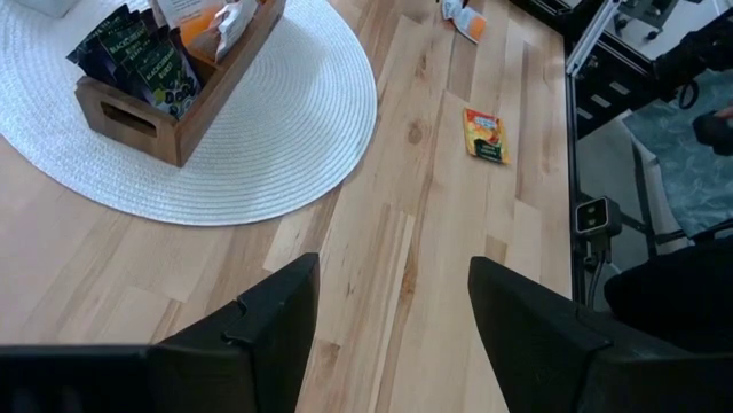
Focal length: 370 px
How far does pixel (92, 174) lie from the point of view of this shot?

~30.1cm

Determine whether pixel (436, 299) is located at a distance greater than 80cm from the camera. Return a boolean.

false

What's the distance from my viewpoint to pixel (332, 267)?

~35.3cm

